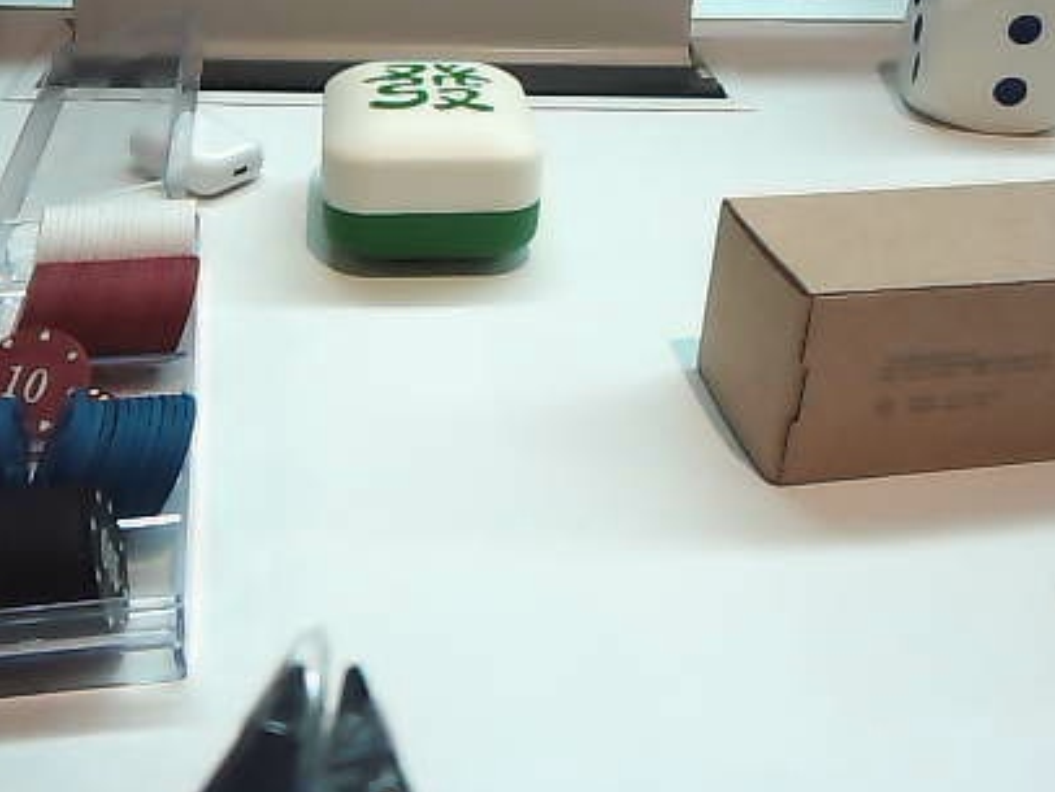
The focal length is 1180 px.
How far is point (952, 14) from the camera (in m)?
0.594
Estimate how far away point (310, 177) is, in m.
0.548
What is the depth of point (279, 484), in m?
0.358
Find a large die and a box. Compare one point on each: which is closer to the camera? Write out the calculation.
Large die: pixel (1009, 16), depth ≈ 58.2 cm
Box: pixel (934, 328), depth ≈ 34.4 cm
Comparison: 34.4 < 58.2
Answer: box
